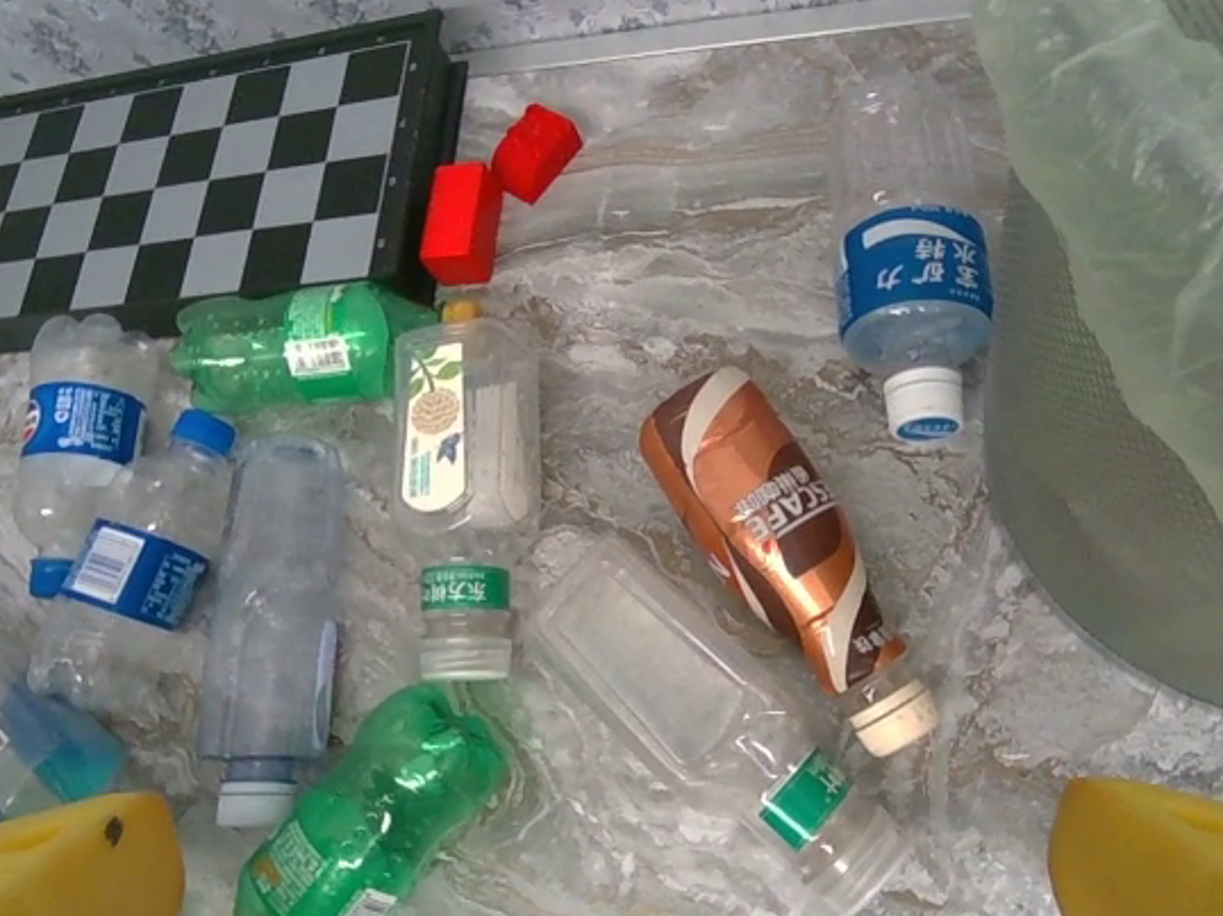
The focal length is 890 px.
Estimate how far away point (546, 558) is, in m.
0.43
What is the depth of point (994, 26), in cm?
12.9
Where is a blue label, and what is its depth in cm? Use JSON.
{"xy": [914, 255], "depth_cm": 35.6}
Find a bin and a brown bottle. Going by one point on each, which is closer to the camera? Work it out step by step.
Bin: pixel (1171, 289), depth ≈ 11.2 cm
Brown bottle: pixel (774, 519), depth ≈ 34.3 cm
Depths: 11.2 < 34.3
Closer to the camera: bin
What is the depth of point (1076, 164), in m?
0.12
